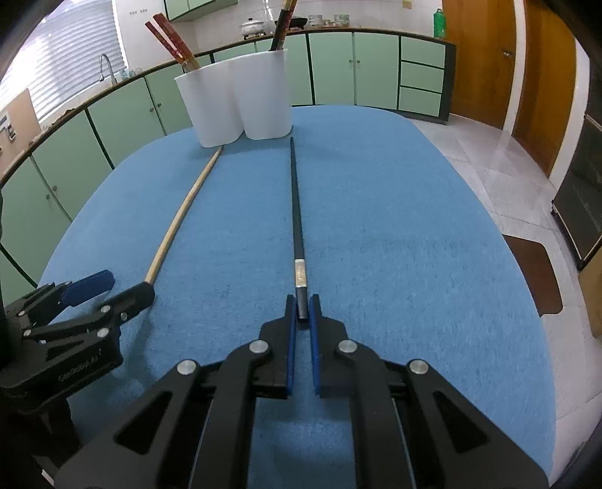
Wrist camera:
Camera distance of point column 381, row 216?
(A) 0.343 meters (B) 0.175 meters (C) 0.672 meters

(B) 0.175 meters

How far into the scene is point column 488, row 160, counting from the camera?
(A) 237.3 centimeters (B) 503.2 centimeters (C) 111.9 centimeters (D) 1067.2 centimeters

(C) 111.9 centimeters

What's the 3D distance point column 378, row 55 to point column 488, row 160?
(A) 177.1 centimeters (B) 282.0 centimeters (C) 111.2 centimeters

(C) 111.2 centimeters

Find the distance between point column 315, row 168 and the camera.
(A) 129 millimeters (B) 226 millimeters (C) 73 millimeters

(B) 226 millimeters

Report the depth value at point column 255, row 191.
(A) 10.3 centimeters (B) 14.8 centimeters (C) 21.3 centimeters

(C) 21.3 centimeters

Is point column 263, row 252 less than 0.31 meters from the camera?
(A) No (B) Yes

(B) Yes

